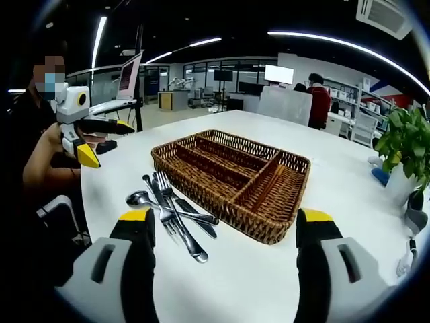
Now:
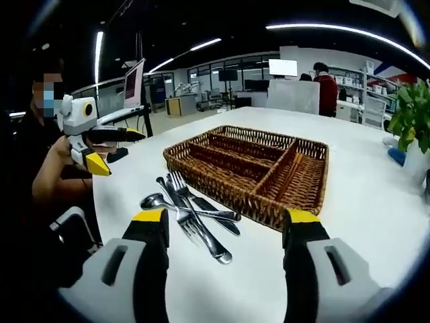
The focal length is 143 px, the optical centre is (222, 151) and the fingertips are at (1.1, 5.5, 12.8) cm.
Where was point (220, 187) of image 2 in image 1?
[201, 191]
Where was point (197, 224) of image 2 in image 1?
[178, 224]
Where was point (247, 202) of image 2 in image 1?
[225, 209]
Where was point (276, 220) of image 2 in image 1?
[250, 227]
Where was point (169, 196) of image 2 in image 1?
[154, 195]
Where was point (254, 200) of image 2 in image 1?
[231, 208]
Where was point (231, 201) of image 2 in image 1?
[211, 206]
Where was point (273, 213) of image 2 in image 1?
[248, 221]
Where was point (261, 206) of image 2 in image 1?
[237, 214]
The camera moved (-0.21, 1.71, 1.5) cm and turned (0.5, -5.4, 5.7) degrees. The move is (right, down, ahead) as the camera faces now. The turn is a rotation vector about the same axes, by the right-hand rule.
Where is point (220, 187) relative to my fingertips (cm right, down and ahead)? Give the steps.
Match in image 1: (201, 191)
Lens distortion: small
With the camera's turn undone = (201, 191) rotated by (-0.5, 5.4, -5.7) degrees = (219, 193)
Parallax in y = 193 - 187 = 6 px, too small to triangulate
Estimated depth ≈ 22.7 cm
Right of the camera ≈ -0.3 cm
Down from the camera ≈ 5.9 cm
Offset = (right, down, depth) - fingertips = (-0.3, 5.9, 22.7) - (1.1, 5.5, 12.8) = (-1.4, 0.4, 9.9) cm
Between the fingers? no
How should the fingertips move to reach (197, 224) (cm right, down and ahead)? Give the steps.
Match in image 1: (178, 224)
Lens distortion: too large to triangulate
Estimated depth ≈ 19.9 cm
Right of the camera ≈ -3.9 cm
Down from the camera ≈ 11.4 cm
Offset = (right, down, depth) - fingertips = (-3.9, 11.4, 19.9) - (1.1, 5.5, 12.8) = (-5.0, 5.9, 7.1) cm
Between the fingers? no
